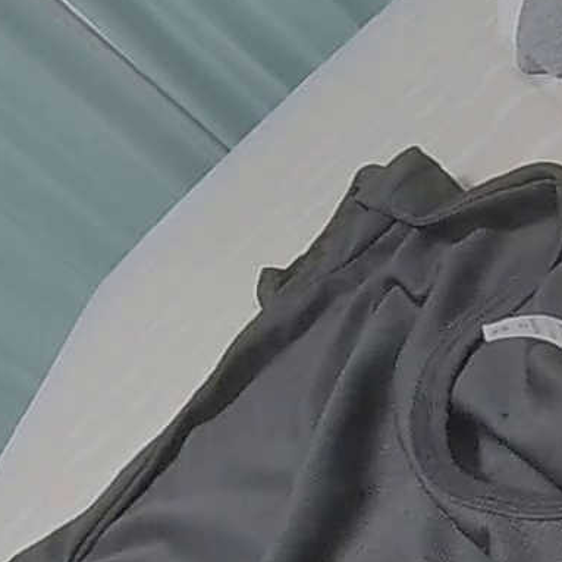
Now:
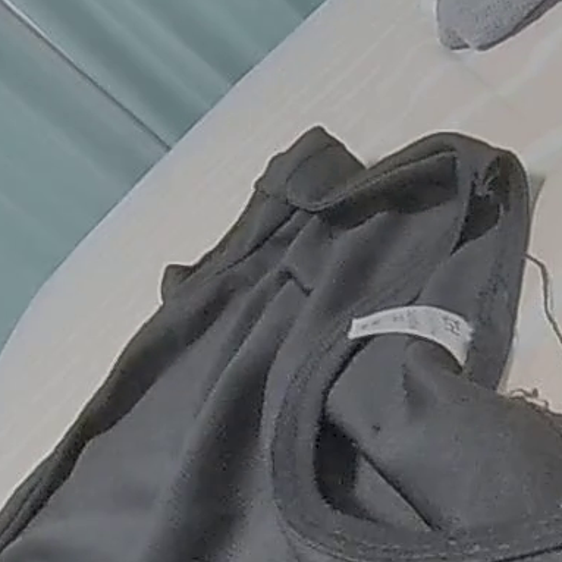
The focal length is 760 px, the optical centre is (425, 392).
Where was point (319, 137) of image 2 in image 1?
[416, 156]
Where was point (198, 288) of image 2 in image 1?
[300, 291]
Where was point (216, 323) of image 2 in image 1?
[319, 322]
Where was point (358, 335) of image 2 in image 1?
[485, 339]
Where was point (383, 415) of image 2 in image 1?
[509, 404]
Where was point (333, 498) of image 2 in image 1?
[469, 470]
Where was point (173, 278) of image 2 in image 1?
[269, 280]
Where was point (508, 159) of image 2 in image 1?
out of view
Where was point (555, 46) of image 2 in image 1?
out of view
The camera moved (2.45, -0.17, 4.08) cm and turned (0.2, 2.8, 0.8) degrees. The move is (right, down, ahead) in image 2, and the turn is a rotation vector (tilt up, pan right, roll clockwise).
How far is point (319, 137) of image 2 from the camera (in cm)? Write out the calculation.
Same point in image 1: (416, 156)
Lens distortion: too large to triangulate
Depth: about 33.2 cm
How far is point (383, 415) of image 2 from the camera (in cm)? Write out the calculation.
Same point in image 1: (509, 404)
Lens distortion: small
With the camera's turn undone = (509, 404) rotated by (-0.2, -2.8, -0.8) degrees = (472, 406)
Disparity in x = 472 - 383 = 89 px
Pixels from centre = 472 - 425 = 47 px
Depth = (focal length * move right - pixels from centre * move ahead) / disparity = (760 * 2.45 - 47 * 4.08) / 89 = (1862 - 191.76) / 89 = 1670.24 / 89 = 18.8 cm
